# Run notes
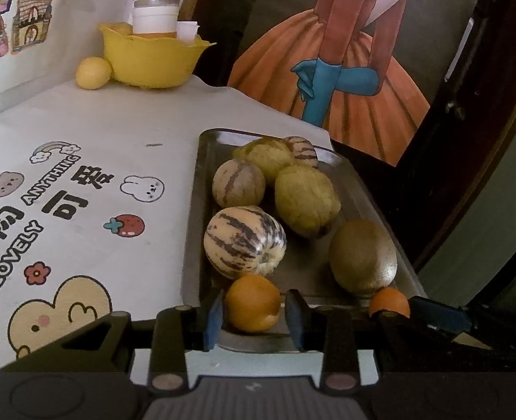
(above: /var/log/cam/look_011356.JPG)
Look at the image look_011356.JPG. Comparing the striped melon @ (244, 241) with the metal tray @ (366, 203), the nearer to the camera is the striped melon.
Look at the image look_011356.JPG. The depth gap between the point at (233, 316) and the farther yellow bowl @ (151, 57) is 0.254 m.
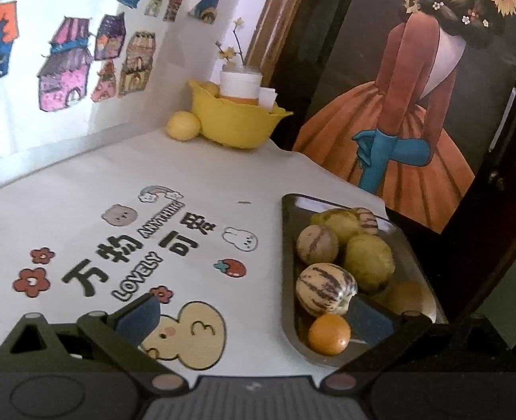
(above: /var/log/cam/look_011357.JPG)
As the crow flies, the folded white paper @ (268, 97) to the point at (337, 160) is 0.385 m.
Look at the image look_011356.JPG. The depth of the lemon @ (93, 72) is 0.375 m.
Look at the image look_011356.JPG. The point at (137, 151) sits 0.294 m from the camera.
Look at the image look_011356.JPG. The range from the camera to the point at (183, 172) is 0.291 m.
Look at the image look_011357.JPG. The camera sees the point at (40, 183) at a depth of 0.266 m.
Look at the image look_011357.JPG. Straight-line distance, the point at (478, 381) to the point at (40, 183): 0.376 m.
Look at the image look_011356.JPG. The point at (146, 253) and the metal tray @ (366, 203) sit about 0.246 m from each other.
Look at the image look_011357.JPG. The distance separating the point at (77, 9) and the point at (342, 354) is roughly 0.427 m.
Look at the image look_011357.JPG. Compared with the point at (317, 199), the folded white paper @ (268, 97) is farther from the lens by 0.138 m.
